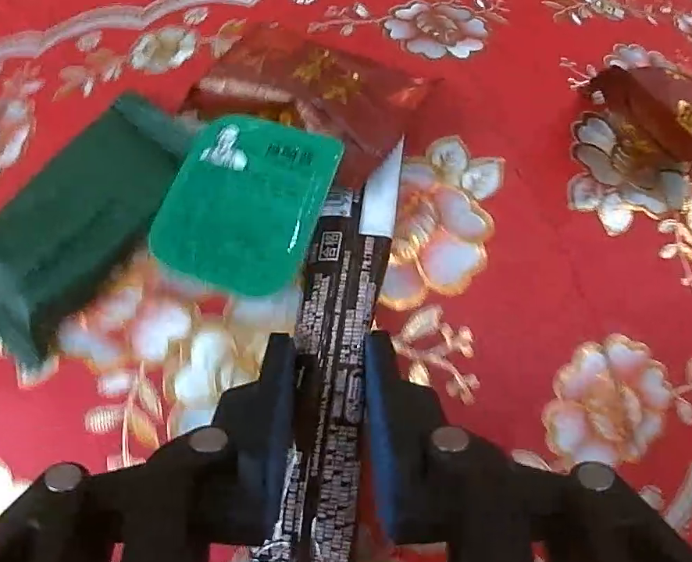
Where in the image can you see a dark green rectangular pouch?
(65,225)

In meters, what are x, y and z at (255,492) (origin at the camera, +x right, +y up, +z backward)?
(-0.015, -0.036, -0.074)

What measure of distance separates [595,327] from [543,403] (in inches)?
1.28

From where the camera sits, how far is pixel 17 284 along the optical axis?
0.120m

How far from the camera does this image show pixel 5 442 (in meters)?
0.113

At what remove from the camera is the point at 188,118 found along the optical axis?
0.158m

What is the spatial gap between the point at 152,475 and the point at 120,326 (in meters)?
0.072

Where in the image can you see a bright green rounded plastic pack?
(247,210)

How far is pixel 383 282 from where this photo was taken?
14.4cm

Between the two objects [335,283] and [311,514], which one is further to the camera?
[335,283]

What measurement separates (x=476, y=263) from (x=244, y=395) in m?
0.086

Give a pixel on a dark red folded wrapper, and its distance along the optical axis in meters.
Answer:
(661, 112), 0.139 meters

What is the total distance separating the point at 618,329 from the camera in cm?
14.4

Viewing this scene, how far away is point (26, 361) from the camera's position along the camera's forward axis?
122 millimetres

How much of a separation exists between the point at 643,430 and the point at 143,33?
0.814 ft

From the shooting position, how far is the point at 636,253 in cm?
15.5

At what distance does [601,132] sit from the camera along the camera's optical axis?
0.573 feet

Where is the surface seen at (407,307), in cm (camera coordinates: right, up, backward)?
(1.8, -0.8, -14.1)

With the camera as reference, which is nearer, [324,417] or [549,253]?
[324,417]

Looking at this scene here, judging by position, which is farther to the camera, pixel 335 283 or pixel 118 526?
pixel 335 283
